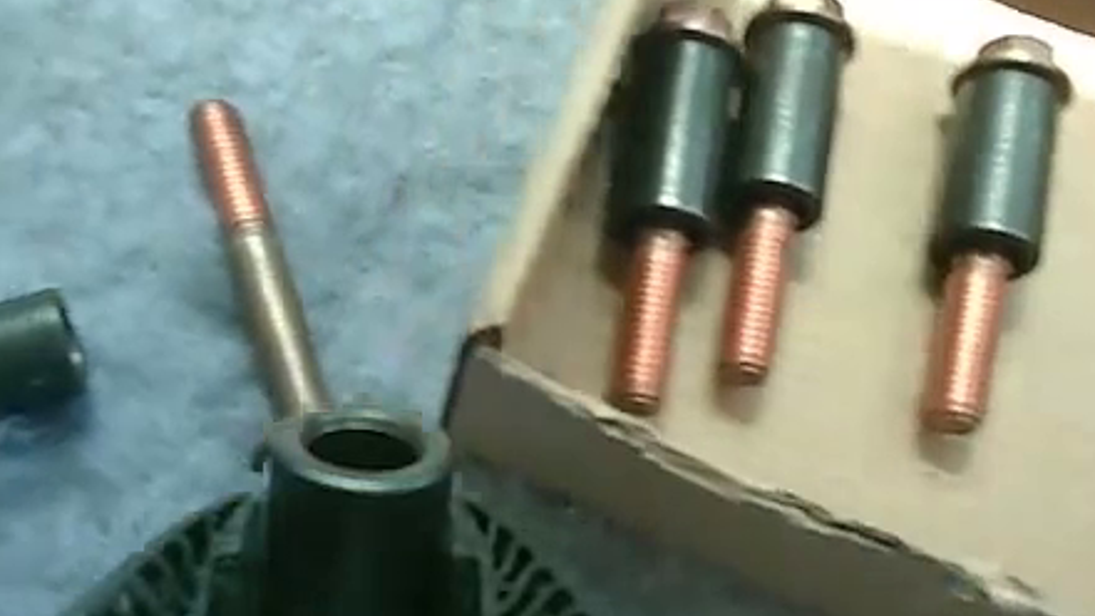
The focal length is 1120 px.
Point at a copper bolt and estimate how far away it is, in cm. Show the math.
Pixel: (974, 281)
Endpoints: (948, 432), (982, 254)
Span in pixels = sqrt((982 - 948)^2 + (432 - 254)^2) = 181 px
Actual span: about 3.2 cm
Distance from the camera = focal length * actual span / span in pixels = 1120 * 3.2 / 181 = 19.8 cm
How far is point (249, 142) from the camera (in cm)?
20.6
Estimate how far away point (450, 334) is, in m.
0.195
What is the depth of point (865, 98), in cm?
21.9
